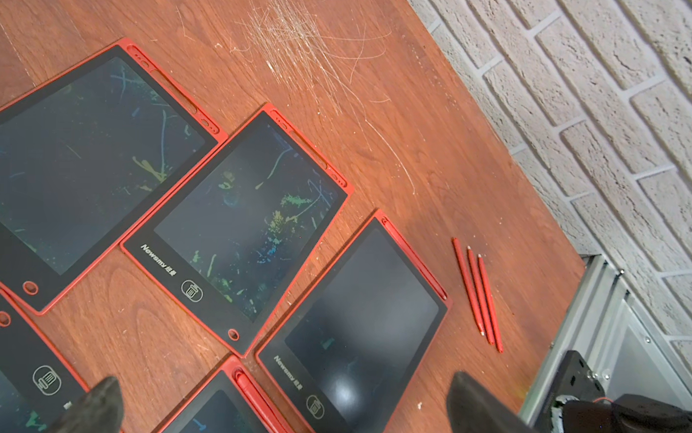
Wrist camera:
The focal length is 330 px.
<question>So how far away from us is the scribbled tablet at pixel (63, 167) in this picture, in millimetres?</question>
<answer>245 mm</answer>
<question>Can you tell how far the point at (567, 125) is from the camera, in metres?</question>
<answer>0.585 m</answer>
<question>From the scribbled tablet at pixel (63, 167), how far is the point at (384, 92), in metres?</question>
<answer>0.409 m</answer>
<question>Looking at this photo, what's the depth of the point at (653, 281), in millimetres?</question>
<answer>632 mm</answer>
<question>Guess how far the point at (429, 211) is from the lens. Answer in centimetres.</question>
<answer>47.2 cm</answer>
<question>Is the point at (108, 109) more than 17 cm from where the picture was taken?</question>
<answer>Yes</answer>
